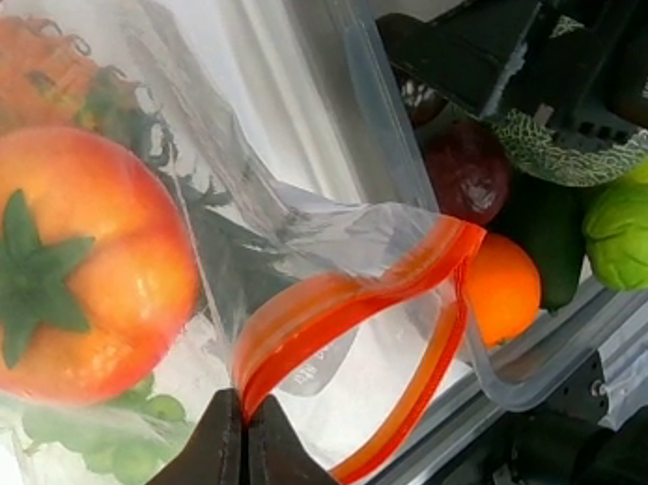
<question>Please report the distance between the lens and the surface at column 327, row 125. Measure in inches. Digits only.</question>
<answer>17.8</answer>
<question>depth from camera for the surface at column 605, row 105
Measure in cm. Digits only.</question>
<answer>35.0</answer>
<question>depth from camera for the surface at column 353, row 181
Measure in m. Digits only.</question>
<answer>0.468</answer>
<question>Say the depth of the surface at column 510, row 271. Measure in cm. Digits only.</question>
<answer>45.5</answer>
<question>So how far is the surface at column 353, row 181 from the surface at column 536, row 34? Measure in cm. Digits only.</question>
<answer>16.1</answer>
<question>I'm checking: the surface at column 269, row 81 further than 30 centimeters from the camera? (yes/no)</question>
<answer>Yes</answer>
